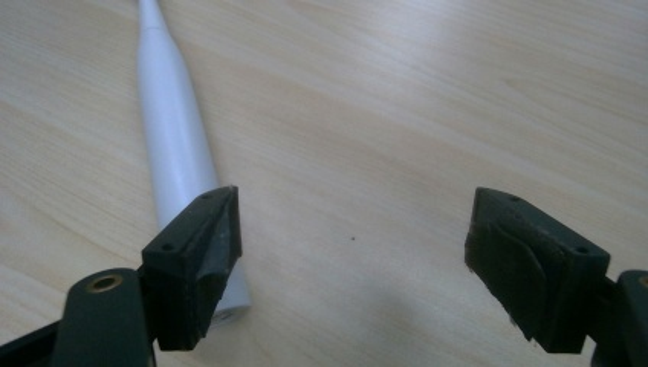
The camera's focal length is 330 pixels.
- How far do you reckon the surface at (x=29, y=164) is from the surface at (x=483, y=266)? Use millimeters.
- 199mm.
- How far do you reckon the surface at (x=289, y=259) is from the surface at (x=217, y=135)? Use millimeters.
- 75mm.
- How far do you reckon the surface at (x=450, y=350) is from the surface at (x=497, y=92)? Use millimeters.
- 146mm.
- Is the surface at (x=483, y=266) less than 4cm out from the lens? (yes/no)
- No.
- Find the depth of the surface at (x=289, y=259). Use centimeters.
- 14.3cm.
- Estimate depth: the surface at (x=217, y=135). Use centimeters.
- 17.1cm.
